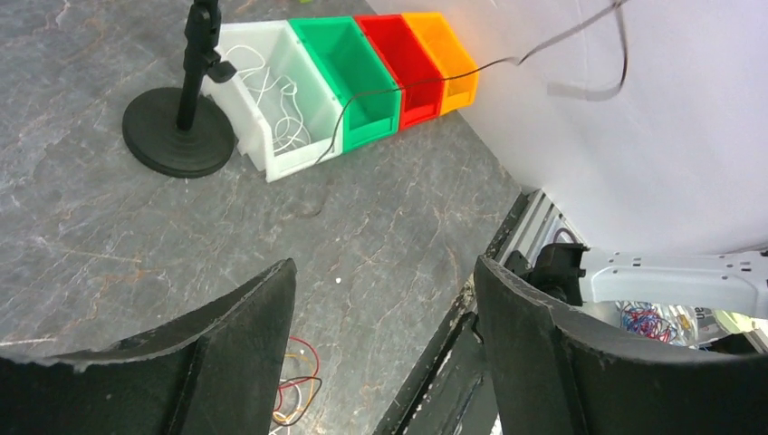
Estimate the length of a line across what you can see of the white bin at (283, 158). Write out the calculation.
True size ≈ 12.7 cm
Edges: (229, 119), (313, 65)
Size in pixels = sqrt((313 - 229)^2 + (119 - 65)^2) = 100 px
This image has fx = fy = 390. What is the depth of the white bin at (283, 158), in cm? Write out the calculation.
Distance = focal length * true size / size in pixels = 390 * 12.7 / 100 = 49.5 cm
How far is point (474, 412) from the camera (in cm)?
52.7
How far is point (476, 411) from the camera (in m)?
0.53
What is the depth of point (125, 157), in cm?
41.0
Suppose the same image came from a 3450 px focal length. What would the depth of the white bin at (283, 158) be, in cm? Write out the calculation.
Distance = focal length * true size / size in pixels = 3450 * 12.7 / 100 = 438.1 cm
